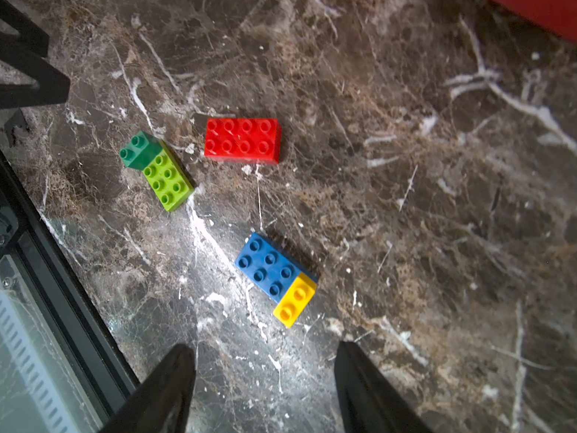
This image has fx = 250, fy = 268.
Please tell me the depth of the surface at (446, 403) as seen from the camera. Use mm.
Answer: Roughly 196 millimetres.
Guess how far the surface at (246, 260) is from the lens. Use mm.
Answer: Roughly 201 millimetres.
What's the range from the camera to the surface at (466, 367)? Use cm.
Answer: Roughly 19.4 centimetres.
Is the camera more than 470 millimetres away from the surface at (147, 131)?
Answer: No.
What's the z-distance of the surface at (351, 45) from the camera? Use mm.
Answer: Roughly 213 millimetres.
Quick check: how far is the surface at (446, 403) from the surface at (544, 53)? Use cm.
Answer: Roughly 24.2 centimetres.
